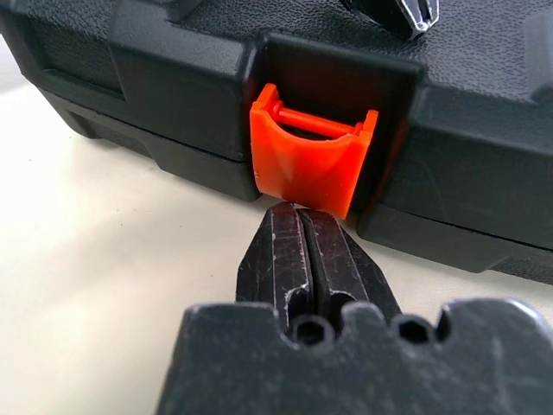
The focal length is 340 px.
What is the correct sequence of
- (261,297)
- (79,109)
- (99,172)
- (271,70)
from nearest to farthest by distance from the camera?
(261,297) → (271,70) → (79,109) → (99,172)

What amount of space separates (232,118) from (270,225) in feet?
0.093

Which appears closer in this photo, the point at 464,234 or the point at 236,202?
the point at 464,234

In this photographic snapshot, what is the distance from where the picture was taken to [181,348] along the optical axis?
0.049 m

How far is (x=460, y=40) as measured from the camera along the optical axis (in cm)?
7.9

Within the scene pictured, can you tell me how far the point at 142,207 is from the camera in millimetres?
128

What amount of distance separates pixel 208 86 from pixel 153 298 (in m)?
0.068

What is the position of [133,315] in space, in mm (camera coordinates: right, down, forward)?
(-44, 33, 106)

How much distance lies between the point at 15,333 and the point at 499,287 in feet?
0.488

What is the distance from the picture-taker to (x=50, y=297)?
109 mm

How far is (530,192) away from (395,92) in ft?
0.116

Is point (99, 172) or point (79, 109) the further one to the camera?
point (99, 172)

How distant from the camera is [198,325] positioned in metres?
0.052

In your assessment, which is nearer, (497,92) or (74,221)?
(497,92)

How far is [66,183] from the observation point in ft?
0.445

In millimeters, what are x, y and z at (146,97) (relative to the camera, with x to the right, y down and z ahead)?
(-35, -31, 94)

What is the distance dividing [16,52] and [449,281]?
154 mm

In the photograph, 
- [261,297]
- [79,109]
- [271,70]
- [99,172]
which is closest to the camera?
[261,297]

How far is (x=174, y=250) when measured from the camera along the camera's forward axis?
0.385 ft

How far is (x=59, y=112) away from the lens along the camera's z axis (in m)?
0.130

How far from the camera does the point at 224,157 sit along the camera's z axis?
3.94 inches

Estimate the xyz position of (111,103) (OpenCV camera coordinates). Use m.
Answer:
(-0.050, -0.032, 0.104)

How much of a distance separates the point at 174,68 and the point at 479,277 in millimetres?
106
